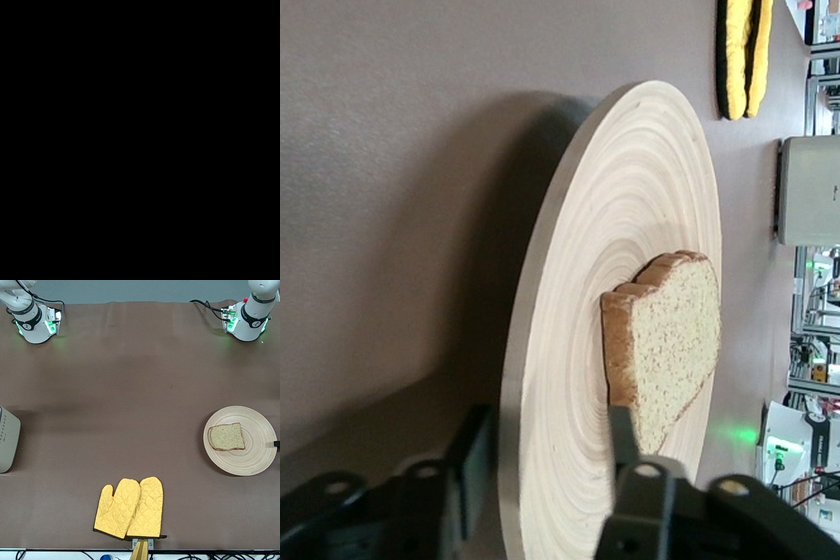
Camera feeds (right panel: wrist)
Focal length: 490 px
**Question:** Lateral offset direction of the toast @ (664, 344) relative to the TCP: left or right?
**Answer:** My answer: right.

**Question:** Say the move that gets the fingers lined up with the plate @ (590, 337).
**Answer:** Just 0.6in right and 0.6in up.

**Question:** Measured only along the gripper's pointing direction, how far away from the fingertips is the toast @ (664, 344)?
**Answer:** Looks like 6.0in.

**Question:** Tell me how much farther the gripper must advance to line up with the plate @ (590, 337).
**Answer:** About 4.2in.

